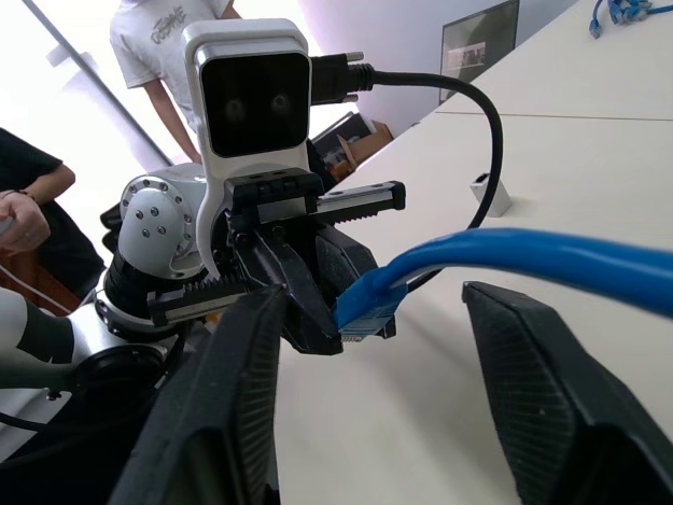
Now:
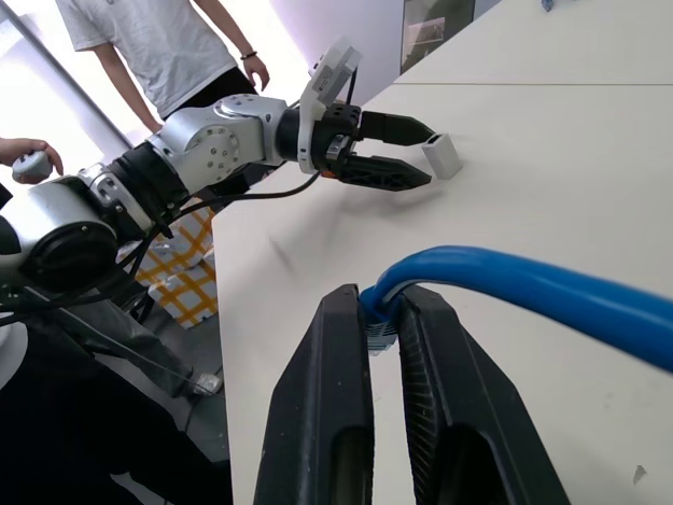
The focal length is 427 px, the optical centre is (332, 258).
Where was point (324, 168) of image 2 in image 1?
moved
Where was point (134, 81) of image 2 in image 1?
[178, 113]
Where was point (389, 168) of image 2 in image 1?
moved
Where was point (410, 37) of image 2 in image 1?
[450, 61]
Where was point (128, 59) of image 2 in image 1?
[174, 93]
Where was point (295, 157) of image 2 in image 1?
moved
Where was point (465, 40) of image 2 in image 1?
[509, 68]
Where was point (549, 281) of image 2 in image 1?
on the gripper
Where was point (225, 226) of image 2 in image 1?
hidden
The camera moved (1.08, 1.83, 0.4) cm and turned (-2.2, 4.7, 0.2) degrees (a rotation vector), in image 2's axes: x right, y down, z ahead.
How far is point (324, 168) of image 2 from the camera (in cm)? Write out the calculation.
Same point in image 1: it moved, so can't triangulate
Depth by eye ≈ 37.1 cm
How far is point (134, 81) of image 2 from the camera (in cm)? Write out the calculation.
Same point in image 1: (178, 113)
Lens distortion: small
Without the rotation = (178, 113) rotated by (2.2, -4.7, -0.2) degrees = (134, 90)
Shift in y = 90 - 81 = 9 px, too small to triangulate
Depth by eye ≈ 115.5 cm
